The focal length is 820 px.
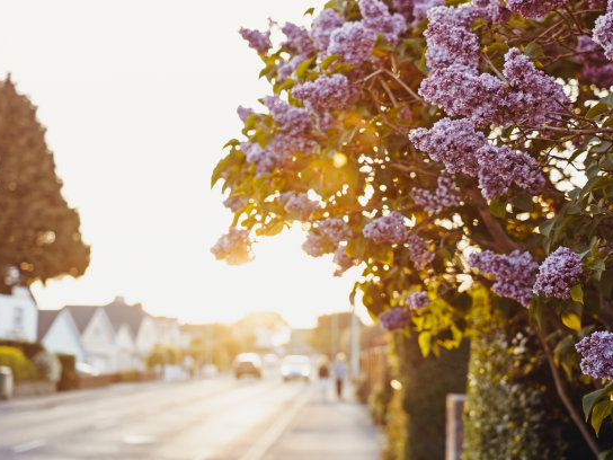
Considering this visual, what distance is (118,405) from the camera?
100 feet

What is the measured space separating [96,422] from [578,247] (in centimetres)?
2091

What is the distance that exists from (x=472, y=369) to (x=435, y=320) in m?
1.44

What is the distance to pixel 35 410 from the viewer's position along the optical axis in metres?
27.1

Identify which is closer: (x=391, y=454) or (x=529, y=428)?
(x=529, y=428)

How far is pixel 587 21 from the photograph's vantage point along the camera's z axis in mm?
5254

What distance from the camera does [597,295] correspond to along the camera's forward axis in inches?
184

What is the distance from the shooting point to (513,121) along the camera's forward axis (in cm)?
331

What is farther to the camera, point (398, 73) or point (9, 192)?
point (9, 192)

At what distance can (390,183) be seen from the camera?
4676 millimetres

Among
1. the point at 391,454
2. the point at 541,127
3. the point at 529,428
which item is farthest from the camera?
the point at 391,454

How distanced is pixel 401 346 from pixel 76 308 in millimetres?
65836

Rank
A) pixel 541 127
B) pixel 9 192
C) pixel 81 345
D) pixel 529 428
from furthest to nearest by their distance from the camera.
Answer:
pixel 81 345
pixel 9 192
pixel 529 428
pixel 541 127

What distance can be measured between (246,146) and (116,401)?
96.9 ft

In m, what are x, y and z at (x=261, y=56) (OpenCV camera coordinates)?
(-0.32, -1.23, 5.85)

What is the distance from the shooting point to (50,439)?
1801cm

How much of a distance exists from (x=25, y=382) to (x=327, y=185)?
34797 mm

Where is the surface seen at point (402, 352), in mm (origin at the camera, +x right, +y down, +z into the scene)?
(1640, 2082, 14042)

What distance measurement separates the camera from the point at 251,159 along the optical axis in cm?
485

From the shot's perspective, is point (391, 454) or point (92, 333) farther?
point (92, 333)

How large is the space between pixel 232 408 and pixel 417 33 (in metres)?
25.7

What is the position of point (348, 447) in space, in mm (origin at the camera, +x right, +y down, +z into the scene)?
(885, 4542, 17250)

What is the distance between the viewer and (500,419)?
21.6 ft
